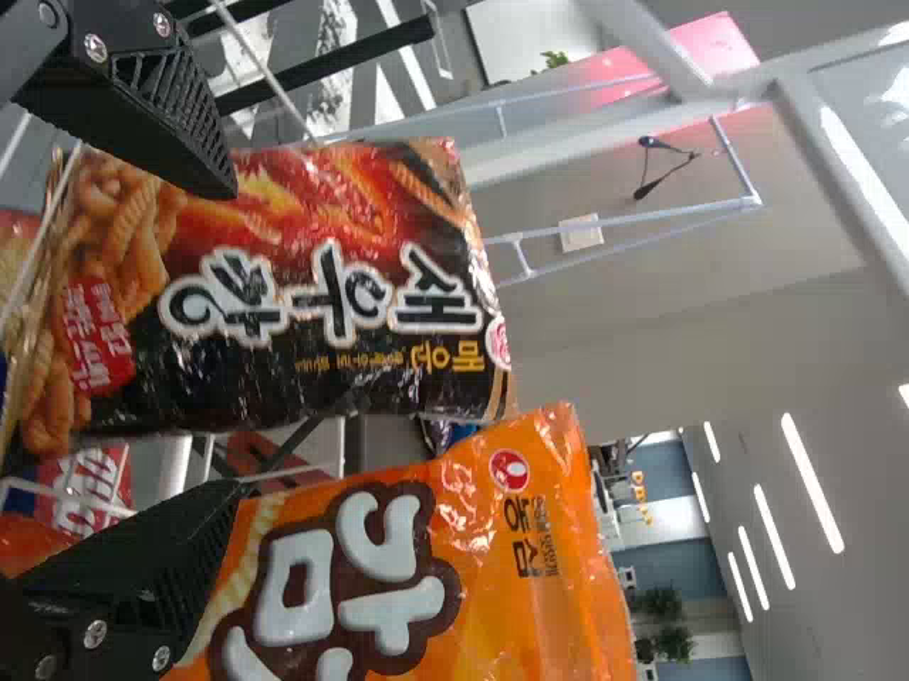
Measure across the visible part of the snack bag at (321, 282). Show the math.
Physical size ~ 18.9 cm
Edges: (47, 305), (487, 269)
Size in pixels = sqrt((487 - 47)**2 + (305 - 269)**2) = 441 px
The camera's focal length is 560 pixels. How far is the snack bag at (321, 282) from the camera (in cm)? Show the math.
Distance from the camera = focal length * physical size / size in pixels = 560 * 18.9 / 441 = 24.0 cm
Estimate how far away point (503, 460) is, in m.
0.190
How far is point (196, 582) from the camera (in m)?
0.124
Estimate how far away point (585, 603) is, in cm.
17.1
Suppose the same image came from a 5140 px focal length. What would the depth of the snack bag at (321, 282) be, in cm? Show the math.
Distance from the camera = focal length * physical size / size in pixels = 5140 * 18.9 / 441 = 220.3 cm
